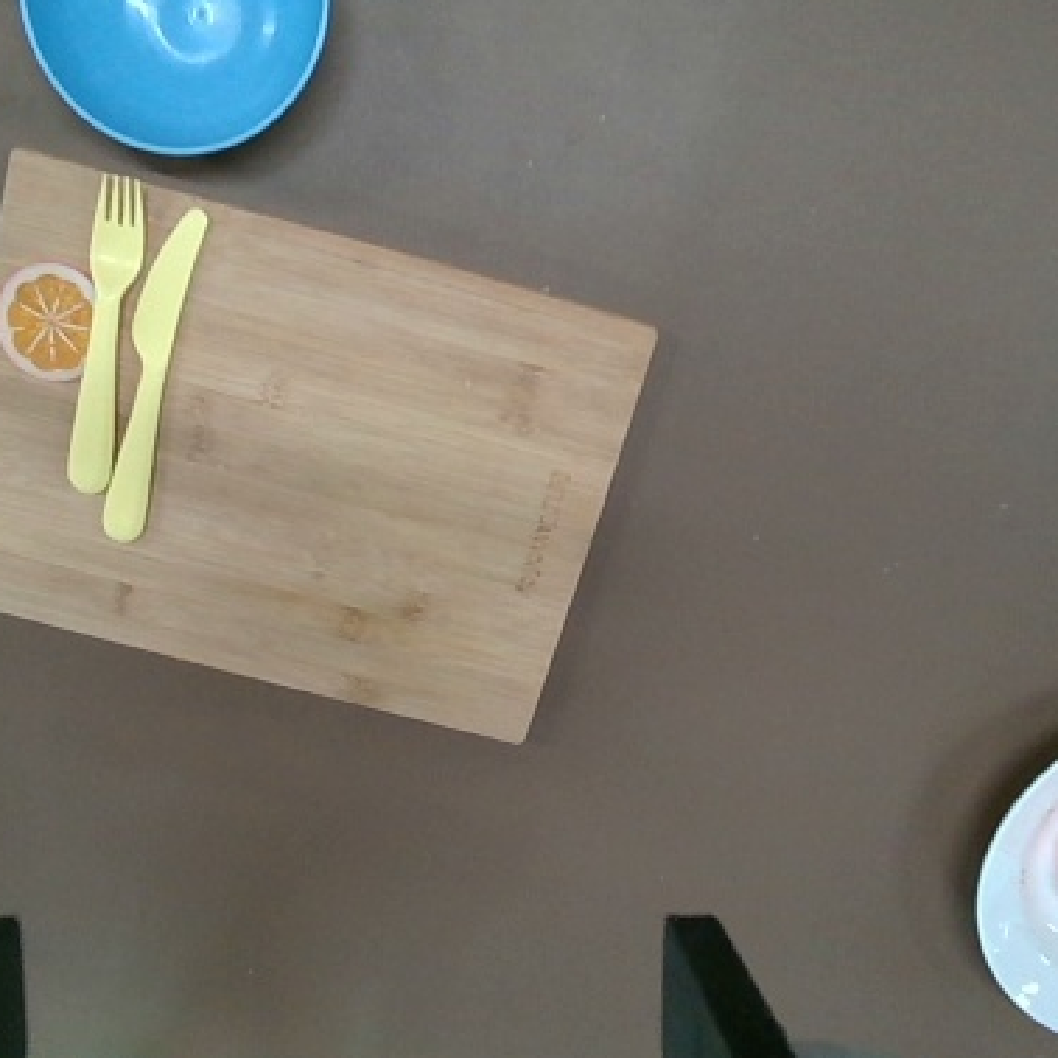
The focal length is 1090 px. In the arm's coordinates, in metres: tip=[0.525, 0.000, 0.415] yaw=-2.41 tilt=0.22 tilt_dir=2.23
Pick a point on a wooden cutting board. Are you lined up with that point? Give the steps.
Wooden cutting board: at (390, 440)
Where the gripper would land: (405, 412)
Gap right in the image ≈ -0.008 m
Gap up in the image ≈ -0.015 m
Image right, in the arm's axes = (cos(yaw), sin(yaw)) = (cos(-2.41), sin(-2.41)) = (-0.744, -0.668)
Image up, in the arm's axes = (-sin(yaw), cos(yaw)) = (0.668, -0.744)
Move = gap right * image right + gap up * image up = -0.008 * (-0.744, -0.668) + (-0.015) * (0.668, -0.744) = (-0.004, 0.017) m
New position = tip + move = (0.525, 0.000) + (-0.004, 0.017) = (0.521, 0.017) m
Length of the move = sqrt((-0.004)^2 + 0.017^2) = 0.017 m
Lined up (within 0.02 m)? 0.017 < 0.02, so yes
